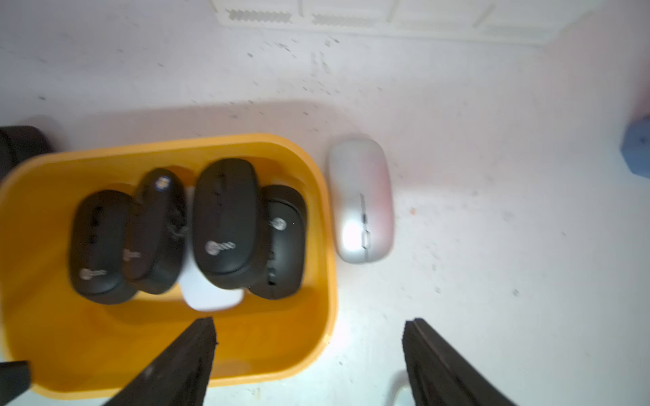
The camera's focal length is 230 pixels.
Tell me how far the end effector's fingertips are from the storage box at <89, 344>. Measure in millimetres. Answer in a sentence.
From the fingertips, the distance to the storage box at <89, 344> comes to 224 mm.
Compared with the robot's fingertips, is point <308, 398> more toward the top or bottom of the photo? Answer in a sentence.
Point <308, 398> is nearer the bottom of the photo than the robot's fingertips.
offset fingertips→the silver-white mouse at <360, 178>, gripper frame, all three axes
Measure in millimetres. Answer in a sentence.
Relative to the jaws and in their own frame, the silver-white mouse at <360, 178> is 40 mm to the right, 12 mm up and 137 mm forward.
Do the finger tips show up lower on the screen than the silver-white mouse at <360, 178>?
Yes.
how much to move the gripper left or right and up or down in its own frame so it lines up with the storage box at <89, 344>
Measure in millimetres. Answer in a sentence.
Aligning the claw with the storage box at <89, 344> in gripper coordinates takes 192 mm to the left and 99 mm down.
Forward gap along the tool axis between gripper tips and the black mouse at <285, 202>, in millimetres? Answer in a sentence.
Ignoring sideways offset, the black mouse at <285, 202> is ahead of the fingertips along the approach axis by 117 mm.
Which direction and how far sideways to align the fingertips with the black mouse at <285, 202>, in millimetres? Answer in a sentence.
The lateral shift required before the jaws line up with the black mouse at <285, 202> is 27 mm to the left.
